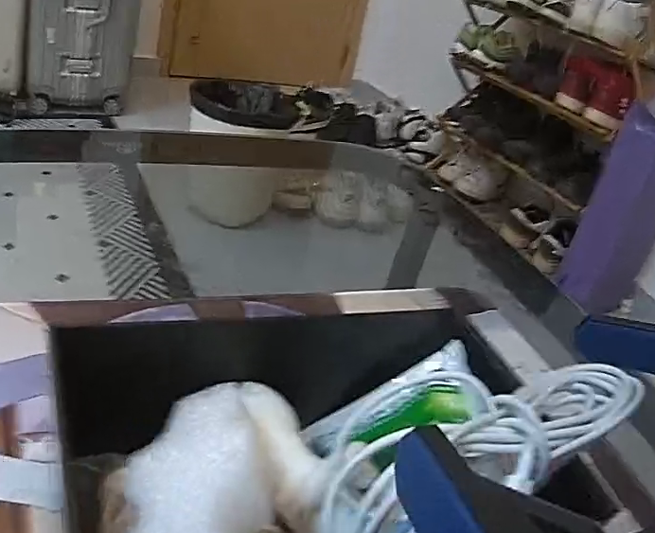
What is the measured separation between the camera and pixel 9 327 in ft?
0.873

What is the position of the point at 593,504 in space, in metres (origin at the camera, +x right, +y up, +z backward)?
(0.100, -0.082, -0.182)

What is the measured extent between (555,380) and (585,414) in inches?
1.01

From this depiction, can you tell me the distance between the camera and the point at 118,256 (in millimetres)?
367

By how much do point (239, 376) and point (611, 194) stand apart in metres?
1.380

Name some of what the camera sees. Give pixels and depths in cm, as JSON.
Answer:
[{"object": "black box", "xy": [106, 393], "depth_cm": 19.5}]

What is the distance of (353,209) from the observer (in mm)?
539

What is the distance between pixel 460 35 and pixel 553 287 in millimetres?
1439

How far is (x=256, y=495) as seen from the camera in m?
0.143

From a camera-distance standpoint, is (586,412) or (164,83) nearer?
(586,412)

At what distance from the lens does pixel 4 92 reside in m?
1.573

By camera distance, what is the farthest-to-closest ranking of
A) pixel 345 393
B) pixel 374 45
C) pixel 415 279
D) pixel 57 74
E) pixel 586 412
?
pixel 374 45 > pixel 57 74 > pixel 415 279 > pixel 345 393 > pixel 586 412

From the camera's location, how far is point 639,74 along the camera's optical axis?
1.313 m

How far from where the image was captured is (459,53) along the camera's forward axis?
173.8 centimetres

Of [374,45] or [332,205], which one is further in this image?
[374,45]

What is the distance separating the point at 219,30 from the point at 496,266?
210.6 cm

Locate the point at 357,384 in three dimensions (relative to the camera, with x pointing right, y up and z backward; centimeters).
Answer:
(1.4, -5.1, -25.1)

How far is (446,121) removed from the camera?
190.2 centimetres
